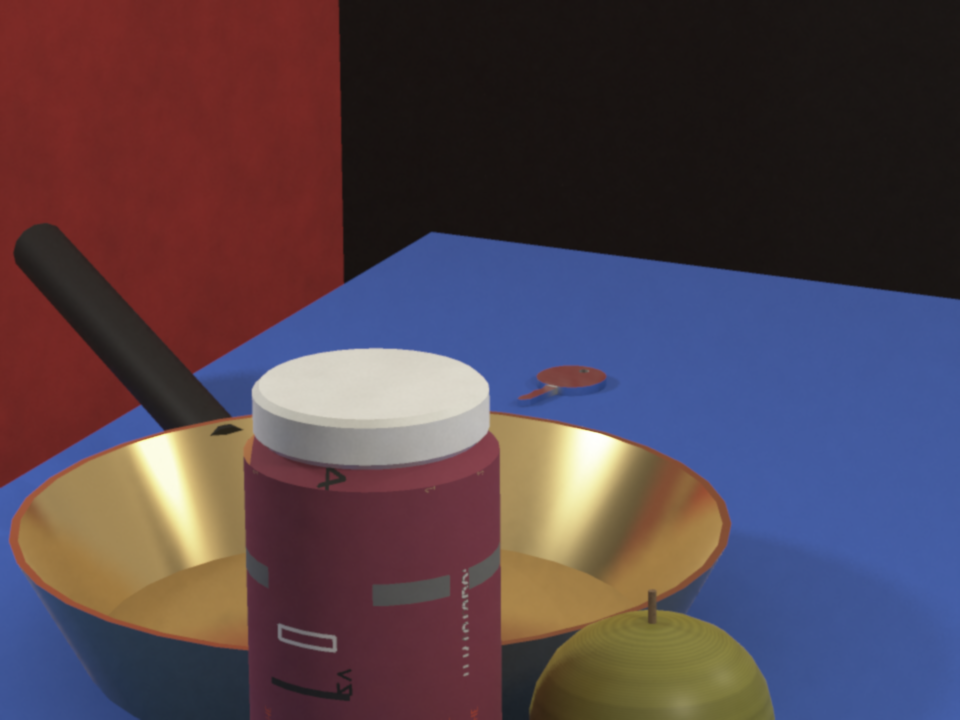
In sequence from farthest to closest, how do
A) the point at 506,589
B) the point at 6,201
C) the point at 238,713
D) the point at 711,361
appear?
1. the point at 6,201
2. the point at 711,361
3. the point at 506,589
4. the point at 238,713

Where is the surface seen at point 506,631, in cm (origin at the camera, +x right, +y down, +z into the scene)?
(0.9, 9.1, 150.3)

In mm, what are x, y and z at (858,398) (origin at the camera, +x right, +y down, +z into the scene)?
(148, 15, 1745)

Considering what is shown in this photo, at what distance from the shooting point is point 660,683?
1.312 m

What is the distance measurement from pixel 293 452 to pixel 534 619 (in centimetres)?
26.4

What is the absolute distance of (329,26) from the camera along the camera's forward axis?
2.594m

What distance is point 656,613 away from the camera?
1.344m

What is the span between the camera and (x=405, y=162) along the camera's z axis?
11.803 feet

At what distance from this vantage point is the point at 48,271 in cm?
169.1

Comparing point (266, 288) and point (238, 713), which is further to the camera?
point (266, 288)

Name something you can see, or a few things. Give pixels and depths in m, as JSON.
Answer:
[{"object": "jar", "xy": [373, 540], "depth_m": 1.264}]

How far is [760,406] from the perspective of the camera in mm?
1736

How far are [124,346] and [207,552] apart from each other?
0.348 ft

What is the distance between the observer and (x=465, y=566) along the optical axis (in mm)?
1278

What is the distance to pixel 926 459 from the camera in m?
1.676

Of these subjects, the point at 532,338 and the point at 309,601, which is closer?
the point at 309,601

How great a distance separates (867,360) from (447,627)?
541 mm

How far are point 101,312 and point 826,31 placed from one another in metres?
1.809
